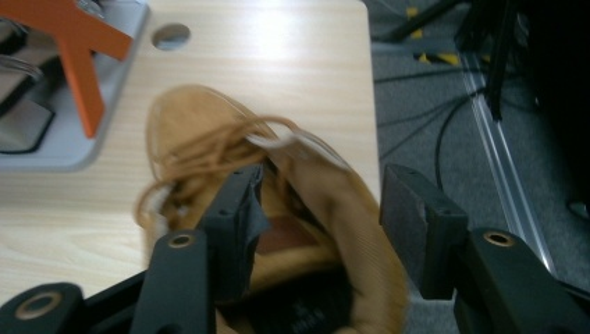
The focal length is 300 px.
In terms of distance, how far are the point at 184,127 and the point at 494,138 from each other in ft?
3.85

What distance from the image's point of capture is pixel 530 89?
1162 millimetres

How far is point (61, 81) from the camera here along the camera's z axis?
336 millimetres

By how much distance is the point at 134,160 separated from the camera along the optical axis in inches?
11.79

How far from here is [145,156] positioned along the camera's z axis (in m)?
0.30

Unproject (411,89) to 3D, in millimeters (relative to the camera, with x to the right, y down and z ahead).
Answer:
(459, -304, 1187)

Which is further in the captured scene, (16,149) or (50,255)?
(16,149)

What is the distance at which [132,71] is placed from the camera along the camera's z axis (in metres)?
0.35

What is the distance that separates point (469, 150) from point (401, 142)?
238 mm

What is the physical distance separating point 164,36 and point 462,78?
1188 millimetres

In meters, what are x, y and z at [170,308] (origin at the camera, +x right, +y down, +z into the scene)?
(-0.021, 0.023, 0.050)

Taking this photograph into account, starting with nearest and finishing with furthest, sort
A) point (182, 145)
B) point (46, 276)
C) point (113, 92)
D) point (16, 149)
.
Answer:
point (182, 145)
point (46, 276)
point (16, 149)
point (113, 92)

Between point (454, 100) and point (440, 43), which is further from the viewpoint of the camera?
point (440, 43)

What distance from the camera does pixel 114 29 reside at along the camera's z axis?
0.33 m

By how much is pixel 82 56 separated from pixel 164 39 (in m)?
0.12

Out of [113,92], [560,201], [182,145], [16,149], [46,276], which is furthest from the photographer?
[560,201]

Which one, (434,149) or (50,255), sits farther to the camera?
(434,149)

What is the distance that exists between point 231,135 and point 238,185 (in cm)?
14.3

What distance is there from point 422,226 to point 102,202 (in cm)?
29.6

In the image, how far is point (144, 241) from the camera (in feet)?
0.86

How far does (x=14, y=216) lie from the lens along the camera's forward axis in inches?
10.98

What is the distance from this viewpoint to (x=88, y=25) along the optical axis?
291mm

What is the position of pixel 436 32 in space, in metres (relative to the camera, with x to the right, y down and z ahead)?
(0.621, -0.589, 1.317)
